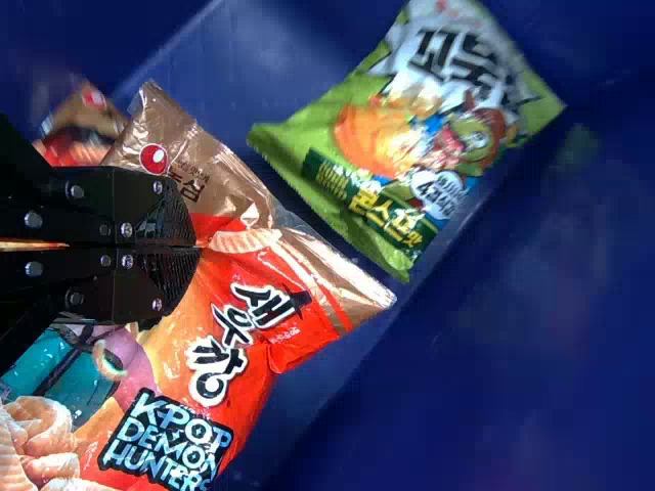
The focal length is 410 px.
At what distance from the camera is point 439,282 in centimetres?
33.2

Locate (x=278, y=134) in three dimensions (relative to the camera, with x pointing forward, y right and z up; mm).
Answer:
(312, -41, 84)

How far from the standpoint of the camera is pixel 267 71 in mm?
361

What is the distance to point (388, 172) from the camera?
1.052 feet

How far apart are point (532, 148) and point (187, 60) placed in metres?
0.315

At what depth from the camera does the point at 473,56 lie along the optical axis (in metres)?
0.330

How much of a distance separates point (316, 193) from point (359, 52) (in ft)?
0.471

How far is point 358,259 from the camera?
362 millimetres

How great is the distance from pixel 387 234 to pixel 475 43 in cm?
17.4

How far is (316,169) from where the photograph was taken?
0.317m

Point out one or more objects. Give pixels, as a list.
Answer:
- red-and-brown snack bag (242,338)

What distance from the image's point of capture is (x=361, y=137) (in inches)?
12.63

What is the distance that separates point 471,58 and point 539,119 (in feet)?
0.275

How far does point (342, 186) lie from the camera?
12.57 inches

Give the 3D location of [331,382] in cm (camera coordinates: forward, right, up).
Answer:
(34.3, -0.1, -11.9)
